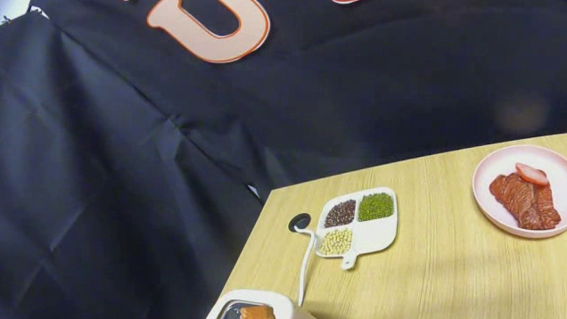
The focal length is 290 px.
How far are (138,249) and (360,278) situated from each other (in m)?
0.682

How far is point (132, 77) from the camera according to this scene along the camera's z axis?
875mm

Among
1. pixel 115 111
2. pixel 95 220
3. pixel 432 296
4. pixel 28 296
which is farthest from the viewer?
pixel 115 111

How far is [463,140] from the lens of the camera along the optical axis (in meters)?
0.604

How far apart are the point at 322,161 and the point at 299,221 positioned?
1.013ft

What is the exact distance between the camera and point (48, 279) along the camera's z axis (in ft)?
1.781

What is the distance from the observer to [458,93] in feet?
1.764

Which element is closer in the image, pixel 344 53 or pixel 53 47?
pixel 344 53

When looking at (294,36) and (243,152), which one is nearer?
(294,36)

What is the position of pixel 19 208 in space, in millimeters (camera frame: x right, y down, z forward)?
(-736, 93, 568)

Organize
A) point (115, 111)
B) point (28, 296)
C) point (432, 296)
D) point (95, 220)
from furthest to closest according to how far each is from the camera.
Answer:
point (115, 111)
point (95, 220)
point (28, 296)
point (432, 296)

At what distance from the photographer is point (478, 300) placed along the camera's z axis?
0.267 metres

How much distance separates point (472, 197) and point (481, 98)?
0.272 m

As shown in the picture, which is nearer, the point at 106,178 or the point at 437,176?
the point at 437,176

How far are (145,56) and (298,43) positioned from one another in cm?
48.0

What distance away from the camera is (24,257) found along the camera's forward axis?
523 millimetres

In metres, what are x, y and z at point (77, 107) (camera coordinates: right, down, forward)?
(-0.657, -0.249, 0.790)

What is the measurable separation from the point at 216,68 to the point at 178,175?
0.416m

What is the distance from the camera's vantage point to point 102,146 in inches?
32.26

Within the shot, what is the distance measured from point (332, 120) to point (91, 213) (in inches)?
29.12

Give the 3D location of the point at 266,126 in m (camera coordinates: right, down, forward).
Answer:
(-0.050, -0.117, 0.874)

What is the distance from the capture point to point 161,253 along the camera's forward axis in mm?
822

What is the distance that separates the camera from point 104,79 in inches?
33.34
